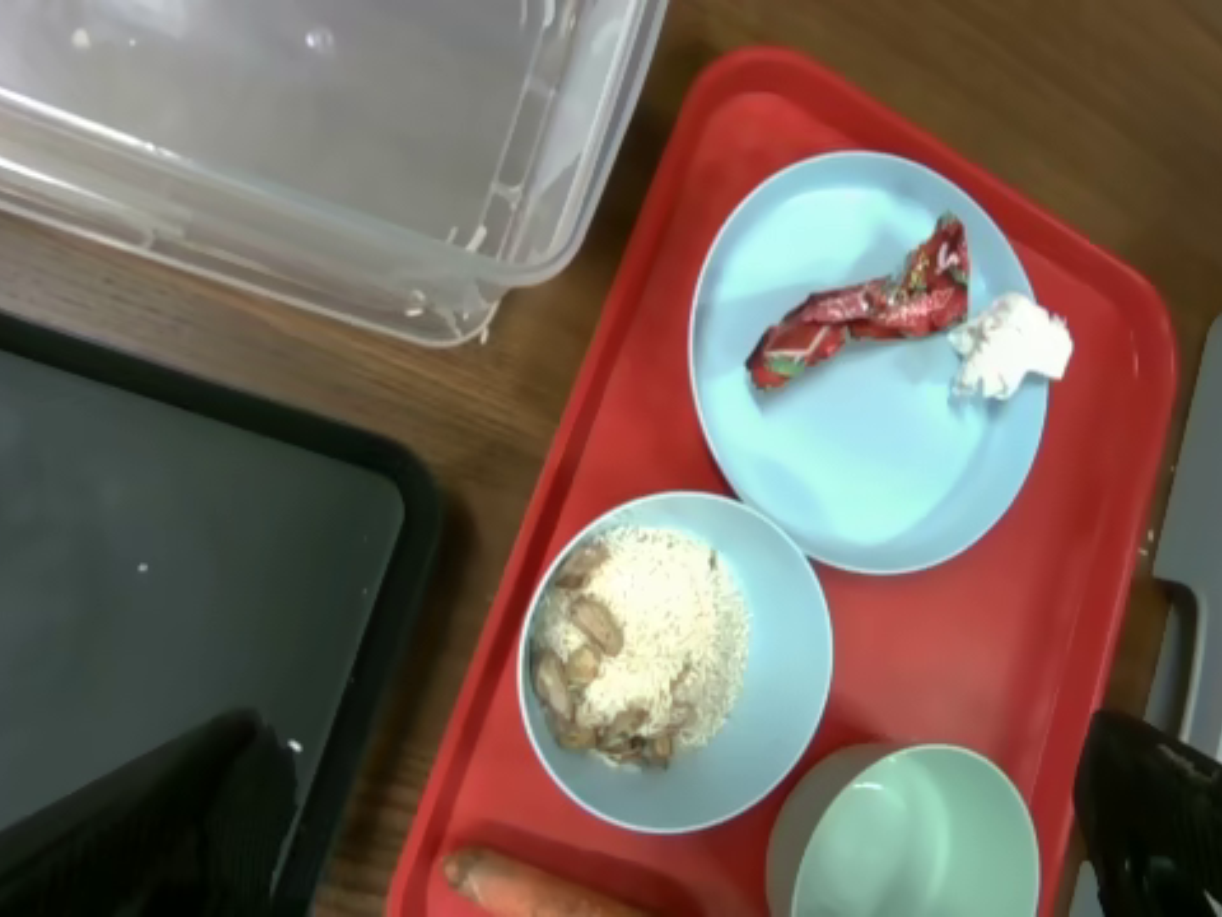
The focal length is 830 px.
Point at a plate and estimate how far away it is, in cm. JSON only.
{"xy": [877, 462], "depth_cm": 37.6}
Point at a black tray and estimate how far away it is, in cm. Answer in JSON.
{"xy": [154, 543], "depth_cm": 27.1}
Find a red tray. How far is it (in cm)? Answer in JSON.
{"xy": [978, 638], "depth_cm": 39.8}
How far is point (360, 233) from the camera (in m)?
0.206
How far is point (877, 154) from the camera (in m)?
0.362
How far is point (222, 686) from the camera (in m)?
0.277
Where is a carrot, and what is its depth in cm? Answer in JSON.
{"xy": [492, 880], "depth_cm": 29.1}
